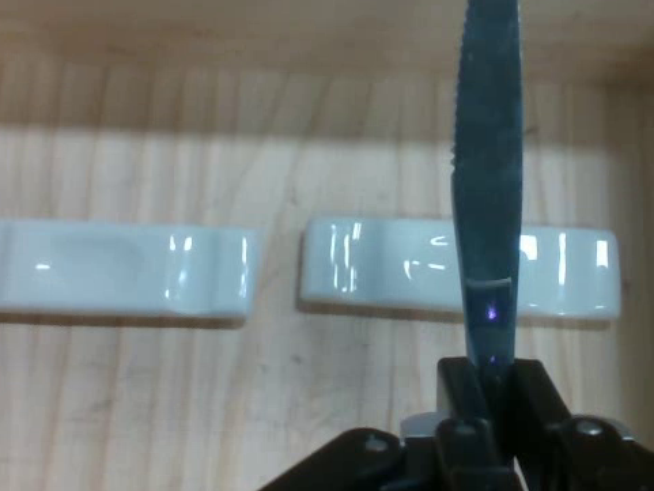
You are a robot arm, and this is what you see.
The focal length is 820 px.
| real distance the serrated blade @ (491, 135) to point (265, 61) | 15.5 cm |
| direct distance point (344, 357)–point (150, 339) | 6.8 cm |
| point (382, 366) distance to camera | 28.7 cm |
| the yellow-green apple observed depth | not visible |
